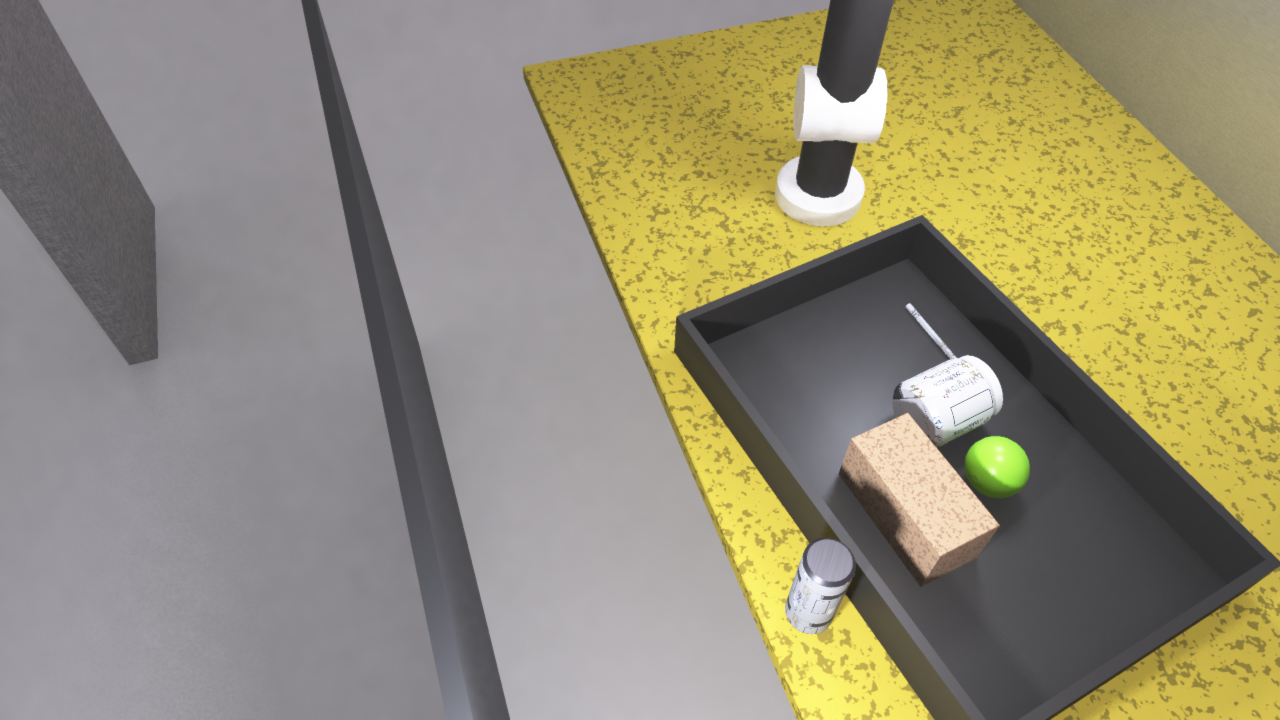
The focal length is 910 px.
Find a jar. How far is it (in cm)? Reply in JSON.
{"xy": [950, 398], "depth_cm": 107.3}
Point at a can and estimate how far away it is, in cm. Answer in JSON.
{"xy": [819, 585], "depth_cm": 88.9}
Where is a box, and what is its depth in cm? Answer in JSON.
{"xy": [916, 499], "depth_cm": 99.6}
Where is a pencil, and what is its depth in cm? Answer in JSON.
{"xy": [930, 331], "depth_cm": 123.6}
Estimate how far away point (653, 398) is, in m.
2.013
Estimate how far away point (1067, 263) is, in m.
1.331
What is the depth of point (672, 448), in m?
1.935
